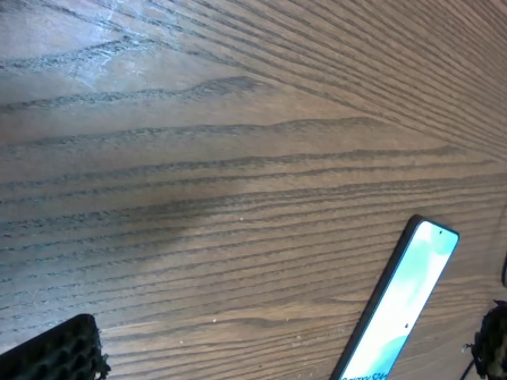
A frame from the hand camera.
Quick check: fingertips to the phone @ (399,305), along the approach axis, how far, in centimeters? Roughly is fine.
16 cm.
Left or right: which way must the jaws travel to line up with the phone @ (399,305)?
Right.
